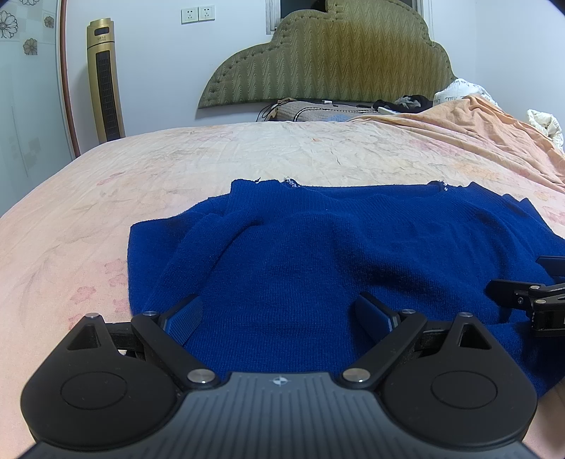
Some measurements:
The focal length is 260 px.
**Question:** Assess if the dark blue knit sweater at 318,254 is at a larger distance from the camera than the pale pink floral sheet at 88,219.
1: No 2: Yes
**Answer:** 1

**Question:** In terms of depth, which comes first from the camera: the gold tower fan at 106,78 or the green padded headboard at 325,60?
1: the green padded headboard 2: the gold tower fan
**Answer:** 2

**Question:** what's the real distance the gold tower fan at 106,78 to the green padded headboard at 325,60
1: 1.104 m 2: 1.723 m 3: 0.708 m 4: 0.454 m
**Answer:** 1

